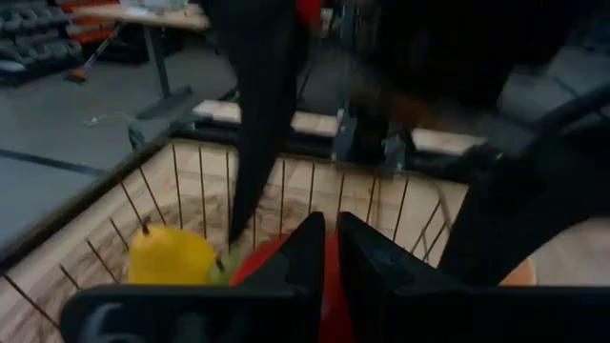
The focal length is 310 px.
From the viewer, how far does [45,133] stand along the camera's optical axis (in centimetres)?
235.3

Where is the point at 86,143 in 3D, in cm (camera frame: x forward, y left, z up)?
(225.9, 163.3, 22.9)

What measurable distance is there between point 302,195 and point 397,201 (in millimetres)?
144

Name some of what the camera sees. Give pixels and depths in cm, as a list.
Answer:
- yellow pear (172,257): 25.8 cm

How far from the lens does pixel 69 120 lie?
8.361 ft

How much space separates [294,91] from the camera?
0.115 metres

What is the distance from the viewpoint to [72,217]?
15.59 inches

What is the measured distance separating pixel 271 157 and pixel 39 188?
2321 millimetres

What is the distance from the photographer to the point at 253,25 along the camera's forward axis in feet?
0.343

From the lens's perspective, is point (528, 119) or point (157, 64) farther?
point (157, 64)

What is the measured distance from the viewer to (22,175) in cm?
190.5

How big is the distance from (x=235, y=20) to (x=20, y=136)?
306.6cm

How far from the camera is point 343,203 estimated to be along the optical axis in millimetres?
455

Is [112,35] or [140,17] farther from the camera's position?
[112,35]

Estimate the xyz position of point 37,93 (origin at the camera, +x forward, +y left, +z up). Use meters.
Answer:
(2.962, 2.614, 0.782)

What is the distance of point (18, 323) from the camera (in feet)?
0.914

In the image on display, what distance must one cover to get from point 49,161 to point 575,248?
2663 mm

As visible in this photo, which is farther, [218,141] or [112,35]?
[112,35]
